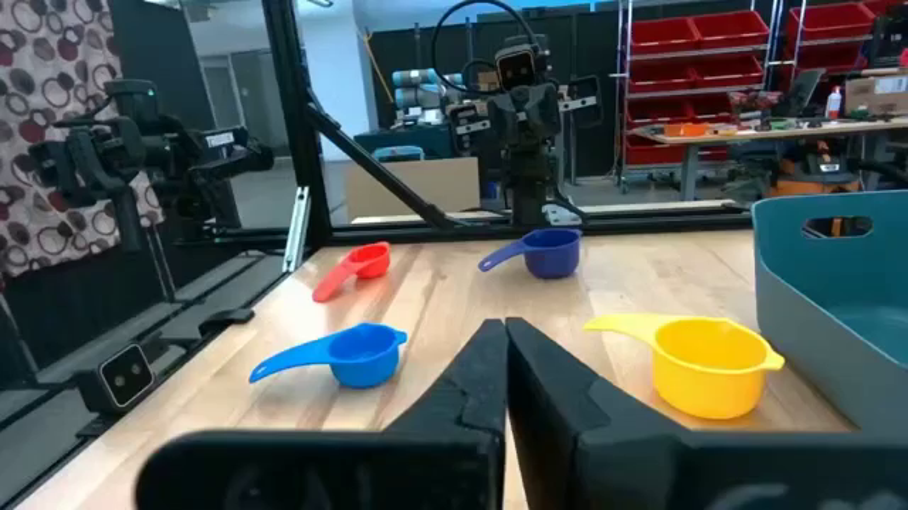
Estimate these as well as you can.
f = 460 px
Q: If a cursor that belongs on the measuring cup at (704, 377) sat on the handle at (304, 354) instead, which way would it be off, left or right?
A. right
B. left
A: B. left
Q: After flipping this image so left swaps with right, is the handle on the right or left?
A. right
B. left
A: A. right
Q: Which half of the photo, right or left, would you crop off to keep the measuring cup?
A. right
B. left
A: B. left
